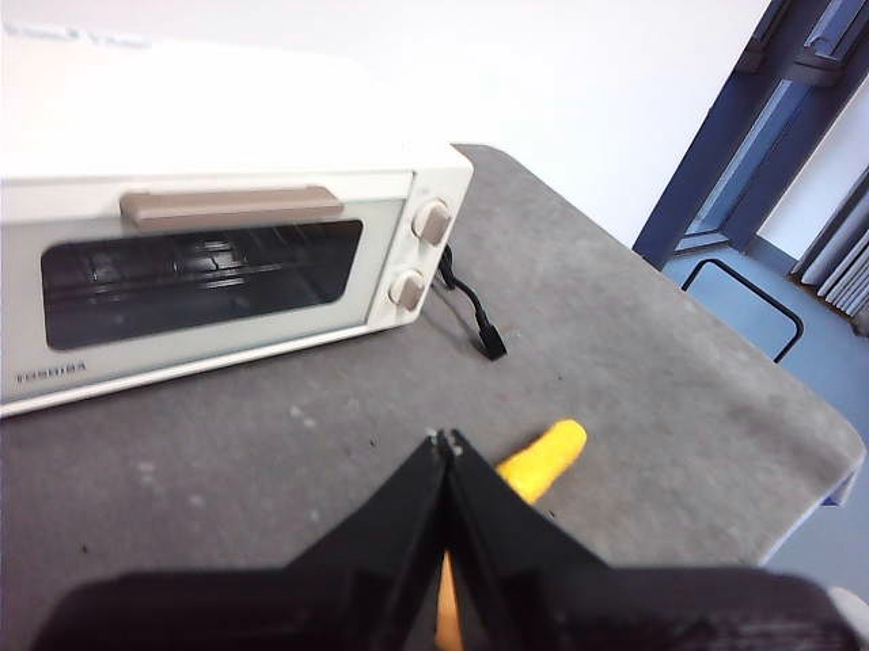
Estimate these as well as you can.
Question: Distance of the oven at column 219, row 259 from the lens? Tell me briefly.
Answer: Around 16.8 inches.

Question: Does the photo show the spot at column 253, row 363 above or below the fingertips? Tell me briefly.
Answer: In the photo, the spot at column 253, row 363 is above the fingertips.

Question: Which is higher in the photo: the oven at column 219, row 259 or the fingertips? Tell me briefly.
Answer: In the photo, the oven at column 219, row 259 appears higher than the fingertips.

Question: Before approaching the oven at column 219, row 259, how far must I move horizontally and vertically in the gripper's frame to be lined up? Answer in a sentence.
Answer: The in-plane displacement from the gripper axis to the oven at column 219, row 259 amounts to 6.2 inches to the left and 1.4 inches down.

